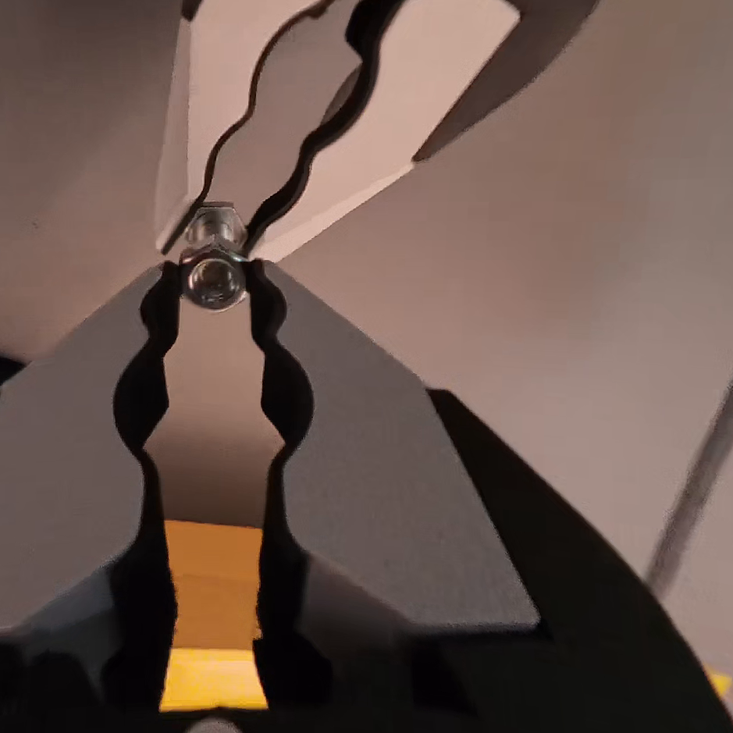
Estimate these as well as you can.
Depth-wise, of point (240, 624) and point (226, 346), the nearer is point (240, 624).
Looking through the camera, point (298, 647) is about 10.0 in away.
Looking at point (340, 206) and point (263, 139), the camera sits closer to point (340, 206).
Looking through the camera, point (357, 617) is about 2.8 in away.
